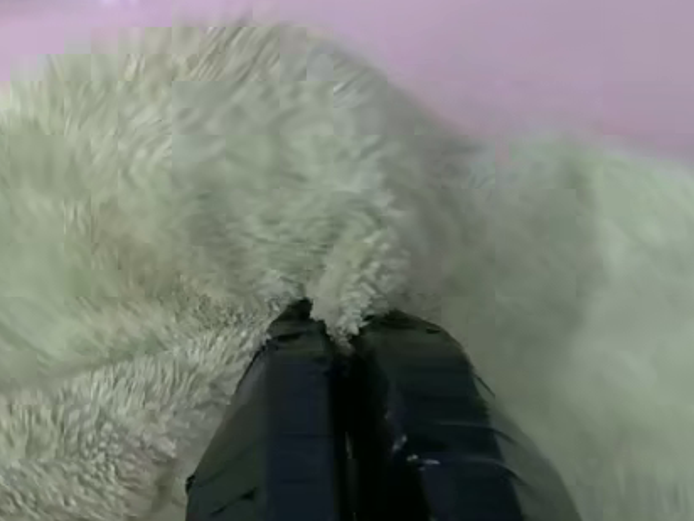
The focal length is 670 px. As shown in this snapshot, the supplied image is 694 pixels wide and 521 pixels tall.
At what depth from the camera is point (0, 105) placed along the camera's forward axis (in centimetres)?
10.1

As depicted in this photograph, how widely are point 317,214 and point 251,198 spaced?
10 mm

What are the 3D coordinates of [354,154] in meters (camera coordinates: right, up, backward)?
(0.001, 0.015, -0.093)

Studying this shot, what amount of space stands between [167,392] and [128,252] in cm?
2.2

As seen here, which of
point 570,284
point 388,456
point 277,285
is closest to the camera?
point 388,456

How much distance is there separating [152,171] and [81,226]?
0.014 m

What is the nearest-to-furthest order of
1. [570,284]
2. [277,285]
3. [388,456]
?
[388,456]
[277,285]
[570,284]

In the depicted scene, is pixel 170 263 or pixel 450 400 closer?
pixel 450 400

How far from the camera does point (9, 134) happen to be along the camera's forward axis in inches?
3.95

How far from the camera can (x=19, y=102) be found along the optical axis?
0.330ft

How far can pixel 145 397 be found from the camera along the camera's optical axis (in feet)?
0.298

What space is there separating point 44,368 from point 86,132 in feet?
0.120

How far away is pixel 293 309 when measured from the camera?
88mm

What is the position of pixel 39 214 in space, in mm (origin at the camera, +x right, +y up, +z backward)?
(-48, 7, -99)

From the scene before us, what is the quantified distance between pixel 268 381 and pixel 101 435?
3.3 centimetres

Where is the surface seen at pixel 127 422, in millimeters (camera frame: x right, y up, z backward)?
(-31, -23, -90)

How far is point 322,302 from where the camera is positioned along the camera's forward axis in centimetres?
8.6

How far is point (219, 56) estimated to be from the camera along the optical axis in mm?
98

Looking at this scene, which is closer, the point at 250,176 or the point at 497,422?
the point at 497,422

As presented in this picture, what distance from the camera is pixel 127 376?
92 mm

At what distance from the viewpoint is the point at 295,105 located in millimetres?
95

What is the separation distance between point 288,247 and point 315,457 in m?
0.037
